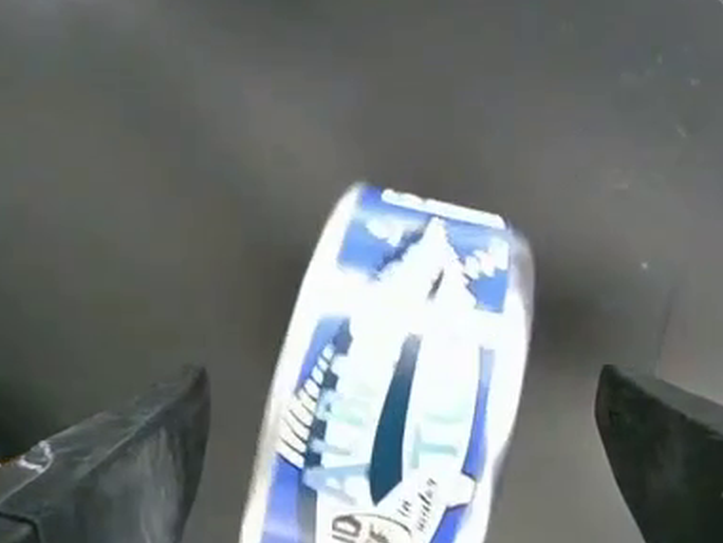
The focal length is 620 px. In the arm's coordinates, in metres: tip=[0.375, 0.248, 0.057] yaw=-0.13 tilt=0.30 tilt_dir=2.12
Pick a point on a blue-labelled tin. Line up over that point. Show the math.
Blue-labelled tin: pixel (391, 401)
Spot straight below the gripper: (421, 398)
Error right in the picture: about -0.001 m
Error up in the picture: about 0.008 m
Picture right, in the arm's axes = (cos(yaw), sin(yaw)) = (cos(-0.13), sin(-0.13)) = (0.992, -0.130)
Picture up, in the arm's axes = (-sin(yaw), cos(yaw)) = (0.130, 0.992)
Move = error right * picture right + error up * picture up = -0.001 * (0.992, -0.130) + 0.008 * (0.130, 0.992) = (0.000, 0.008) m
New position = tip + move = (0.375, 0.248) + (0.000, 0.008) = (0.375, 0.256) m
Length of the move = sqrt(0.000^2 + 0.008^2) = 0.008 m
Lined up before the move (within 0.02 m)? 0.008 < 0.02, so yes
